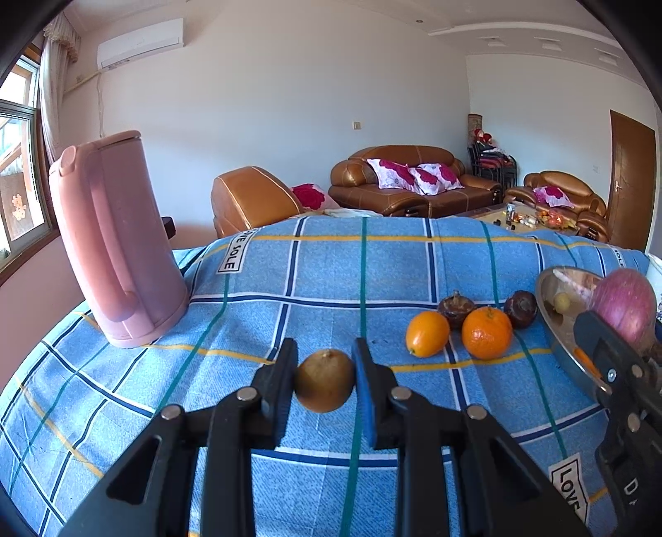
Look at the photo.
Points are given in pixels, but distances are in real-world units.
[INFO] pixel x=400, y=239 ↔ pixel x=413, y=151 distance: 295 cm
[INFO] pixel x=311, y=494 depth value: 11 cm
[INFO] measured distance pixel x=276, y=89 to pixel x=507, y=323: 258 cm
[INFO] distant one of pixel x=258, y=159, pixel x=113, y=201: pixel x=258, y=159
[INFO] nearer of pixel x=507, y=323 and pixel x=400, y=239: pixel x=507, y=323
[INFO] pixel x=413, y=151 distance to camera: 261 cm
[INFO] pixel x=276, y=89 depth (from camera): 185 cm
